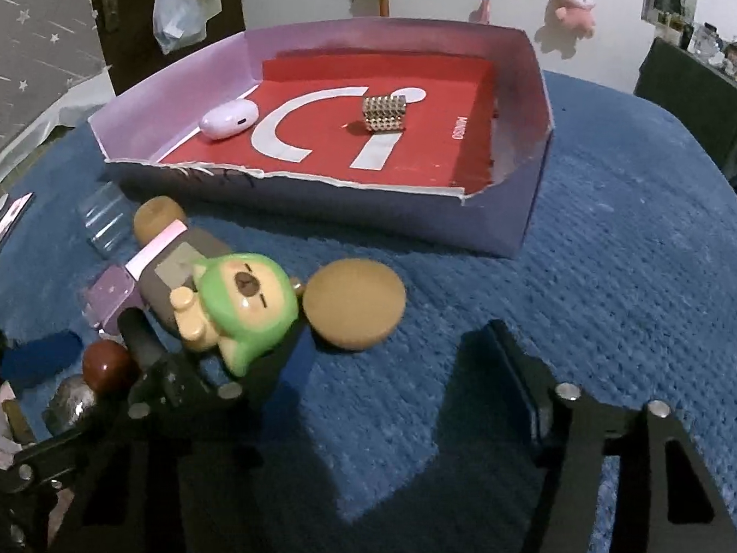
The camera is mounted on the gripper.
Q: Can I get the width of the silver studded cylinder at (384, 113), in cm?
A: Approx. 3.0 cm.
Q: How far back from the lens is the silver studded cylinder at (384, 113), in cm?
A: Approx. 22.8 cm.
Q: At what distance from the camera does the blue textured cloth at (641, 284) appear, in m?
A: Approx. 0.135 m.
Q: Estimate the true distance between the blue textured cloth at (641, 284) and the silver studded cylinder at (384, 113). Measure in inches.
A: Approx. 7.8 in.
